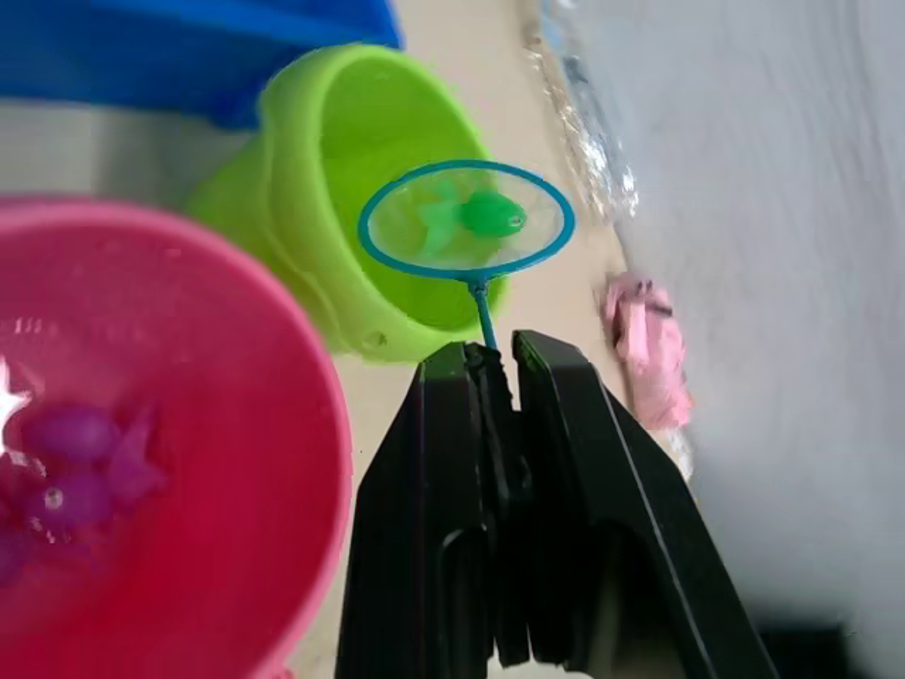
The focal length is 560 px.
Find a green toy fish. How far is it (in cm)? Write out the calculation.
Pixel: (488, 212)
Opposite edges: (424, 224), (513, 201)
Size in pixels = sqrt((513 - 424)**2 + (224 - 201)**2) = 92 px
True size ~ 3.4 cm
Distance = focal length * true size / size in pixels = 560 * 3.4 / 92 = 20.7 cm
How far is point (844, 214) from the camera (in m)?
0.592
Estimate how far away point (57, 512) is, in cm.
17.2
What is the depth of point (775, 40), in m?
0.557
